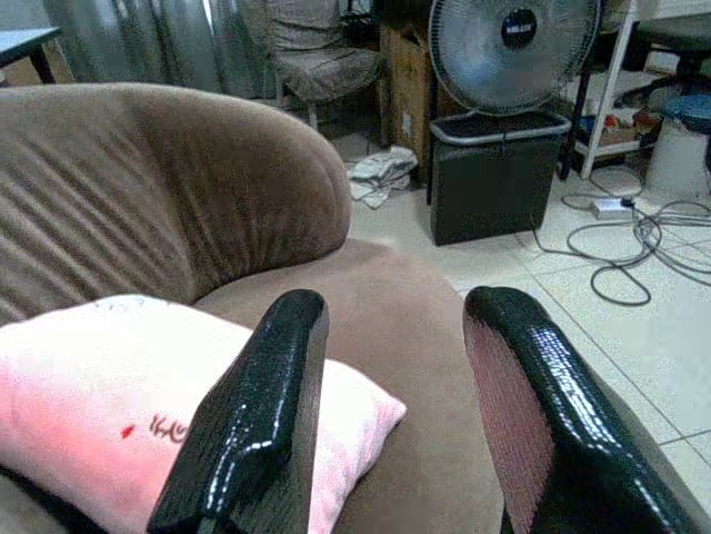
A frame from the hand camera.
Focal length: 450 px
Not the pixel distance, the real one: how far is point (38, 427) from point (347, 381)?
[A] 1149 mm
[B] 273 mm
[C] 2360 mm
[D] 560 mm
[B]
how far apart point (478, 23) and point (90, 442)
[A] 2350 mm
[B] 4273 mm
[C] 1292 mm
[C]
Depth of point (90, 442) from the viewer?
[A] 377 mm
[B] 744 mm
[A]
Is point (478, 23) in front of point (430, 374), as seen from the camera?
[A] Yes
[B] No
[B]
